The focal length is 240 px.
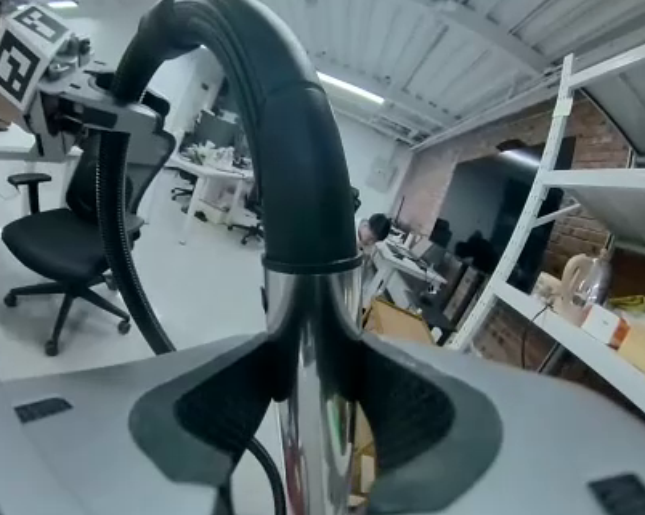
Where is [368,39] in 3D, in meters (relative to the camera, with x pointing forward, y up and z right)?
(2.182, 2.583, 0.575)

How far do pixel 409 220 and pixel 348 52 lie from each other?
2.683 m

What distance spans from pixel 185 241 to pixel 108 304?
4.485 ft

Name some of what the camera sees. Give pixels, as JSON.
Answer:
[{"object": "chrome tube", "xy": [310, 443]}]

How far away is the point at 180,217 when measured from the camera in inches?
108.88

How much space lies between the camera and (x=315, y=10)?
1927 millimetres

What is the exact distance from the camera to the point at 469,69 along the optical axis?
1.942 meters

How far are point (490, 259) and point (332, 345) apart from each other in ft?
4.448

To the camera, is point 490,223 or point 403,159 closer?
point 490,223

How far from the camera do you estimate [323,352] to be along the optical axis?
0.299ft

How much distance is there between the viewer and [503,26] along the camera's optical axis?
1.152 metres

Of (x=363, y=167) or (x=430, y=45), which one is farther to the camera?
(x=363, y=167)

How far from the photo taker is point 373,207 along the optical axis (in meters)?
4.758

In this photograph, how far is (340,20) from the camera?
77.75 inches

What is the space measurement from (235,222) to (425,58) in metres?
3.263

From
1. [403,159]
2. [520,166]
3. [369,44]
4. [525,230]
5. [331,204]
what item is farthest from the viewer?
[403,159]

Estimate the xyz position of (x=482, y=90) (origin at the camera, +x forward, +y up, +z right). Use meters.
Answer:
(2.181, 1.923, 1.954)

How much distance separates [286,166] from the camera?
0.075m
